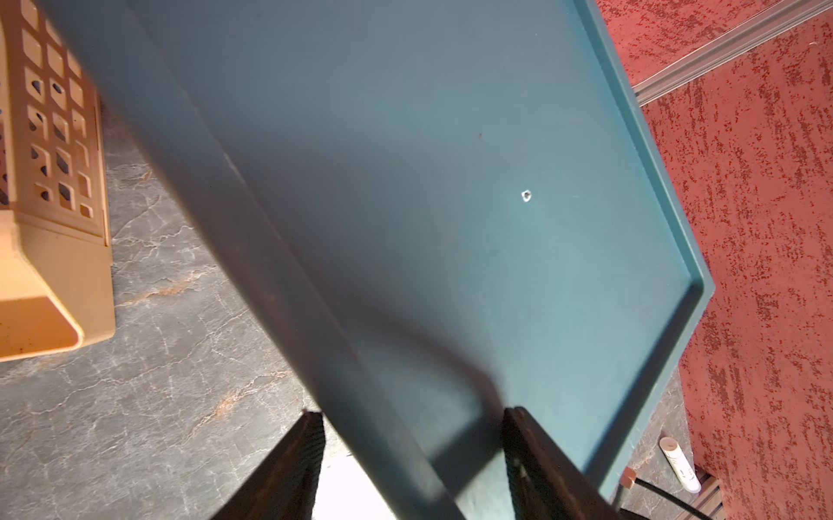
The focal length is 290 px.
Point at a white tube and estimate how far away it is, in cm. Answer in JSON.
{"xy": [669, 446], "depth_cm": 49.2}
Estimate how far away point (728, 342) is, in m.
0.538
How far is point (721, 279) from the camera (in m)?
0.538
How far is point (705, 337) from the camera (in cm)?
56.5
